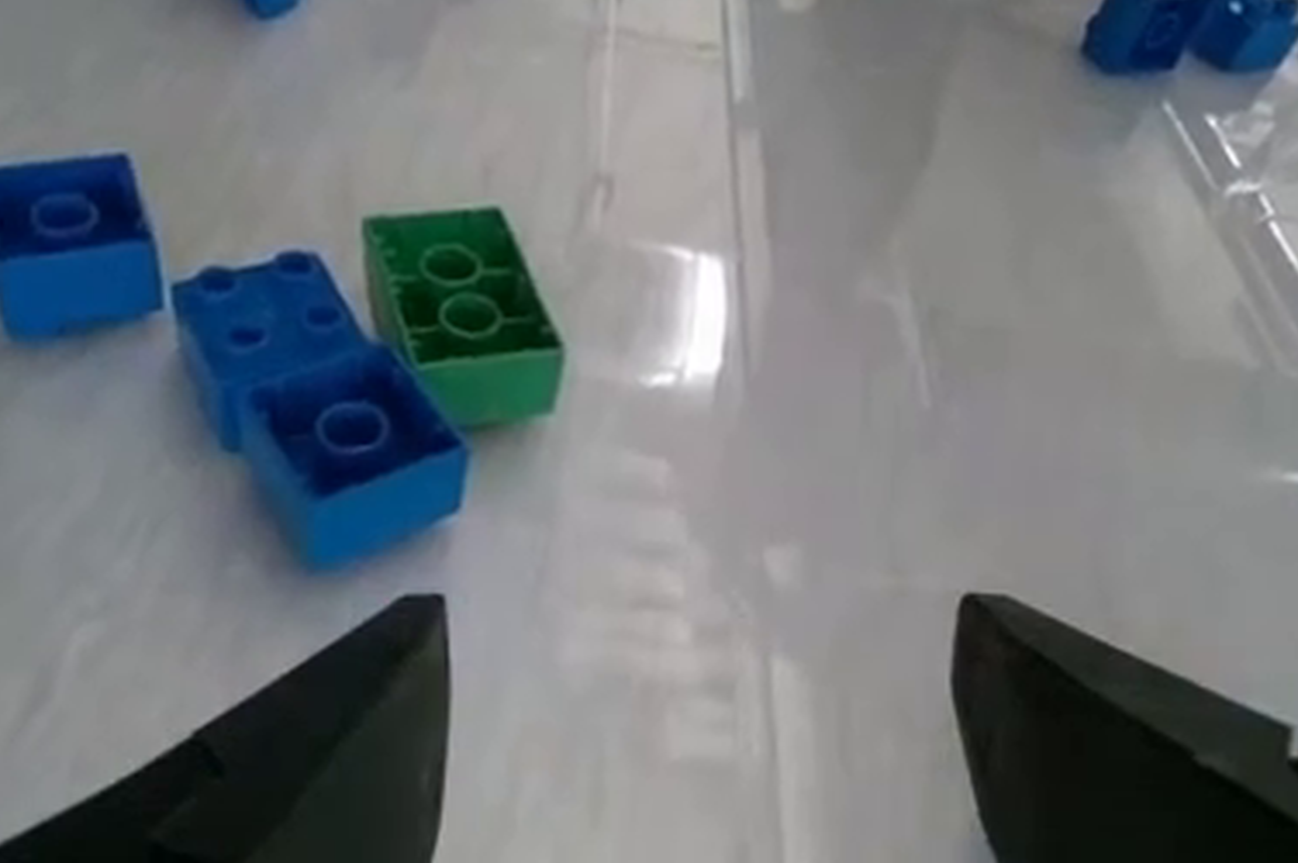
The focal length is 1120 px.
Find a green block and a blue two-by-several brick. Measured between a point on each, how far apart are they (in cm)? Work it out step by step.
Green block: at (457, 308), depth: about 23.3 cm
Blue two-by-several brick: at (264, 315), depth: about 22.2 cm
Difference across the image: about 3.7 cm
Depth difference = 23.3 - 22.2 = 1.1 cm
Distance = sqrt(difference across the image^2 + depth difference^2) = sqrt(3.7^2 + 1.1^2) = 3.9 cm
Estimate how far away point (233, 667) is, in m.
0.194
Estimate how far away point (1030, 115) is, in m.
0.372
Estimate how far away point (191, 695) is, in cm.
18.9
